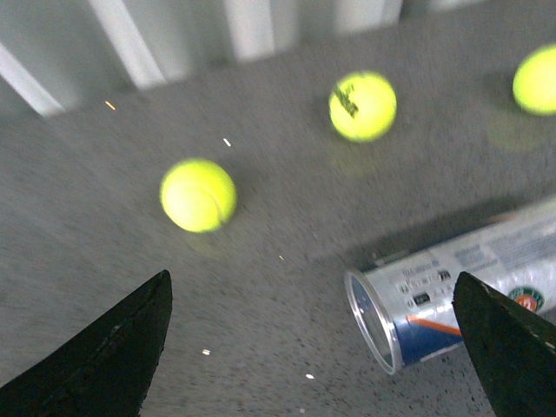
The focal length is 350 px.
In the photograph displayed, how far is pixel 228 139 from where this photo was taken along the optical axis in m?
0.42

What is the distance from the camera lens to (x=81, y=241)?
0.36m

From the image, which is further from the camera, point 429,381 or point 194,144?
point 194,144

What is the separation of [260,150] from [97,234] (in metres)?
0.20

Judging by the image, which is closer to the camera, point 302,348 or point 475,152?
point 302,348

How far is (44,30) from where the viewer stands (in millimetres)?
385

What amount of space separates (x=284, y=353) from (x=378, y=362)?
7.5 centimetres

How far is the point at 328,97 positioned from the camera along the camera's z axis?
1.437 feet

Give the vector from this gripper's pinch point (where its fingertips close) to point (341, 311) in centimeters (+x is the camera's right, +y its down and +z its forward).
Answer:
(4.6, 6.3, 19.6)

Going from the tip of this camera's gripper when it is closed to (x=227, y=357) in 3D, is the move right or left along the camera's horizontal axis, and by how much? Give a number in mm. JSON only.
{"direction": "left", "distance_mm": 51}

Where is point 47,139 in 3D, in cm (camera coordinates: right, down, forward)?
(-29.8, -9.6, 44.5)

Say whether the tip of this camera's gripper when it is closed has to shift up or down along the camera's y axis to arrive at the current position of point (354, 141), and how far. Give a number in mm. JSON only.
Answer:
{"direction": "up", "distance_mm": 104}

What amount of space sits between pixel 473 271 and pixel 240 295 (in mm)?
188

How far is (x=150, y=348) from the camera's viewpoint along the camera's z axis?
0.287 feet

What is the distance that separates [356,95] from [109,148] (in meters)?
0.30

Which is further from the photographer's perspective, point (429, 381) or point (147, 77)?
point (147, 77)

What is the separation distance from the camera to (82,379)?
0.06 metres

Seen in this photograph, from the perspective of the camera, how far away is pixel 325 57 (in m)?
0.48

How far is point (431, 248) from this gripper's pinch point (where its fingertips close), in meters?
0.18

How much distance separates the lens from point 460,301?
97 millimetres

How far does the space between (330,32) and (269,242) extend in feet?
1.08

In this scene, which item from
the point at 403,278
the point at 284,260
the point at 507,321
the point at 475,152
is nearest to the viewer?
the point at 507,321

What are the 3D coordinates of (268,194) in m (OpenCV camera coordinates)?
(-0.009, -0.021, 0.369)

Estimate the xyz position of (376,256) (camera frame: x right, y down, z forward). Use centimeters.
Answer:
(9.2, 4.0, 32.1)

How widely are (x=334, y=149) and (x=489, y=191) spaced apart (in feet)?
0.54

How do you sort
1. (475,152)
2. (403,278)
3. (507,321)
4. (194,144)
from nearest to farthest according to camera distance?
(507,321) → (403,278) → (475,152) → (194,144)

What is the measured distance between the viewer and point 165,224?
360 mm
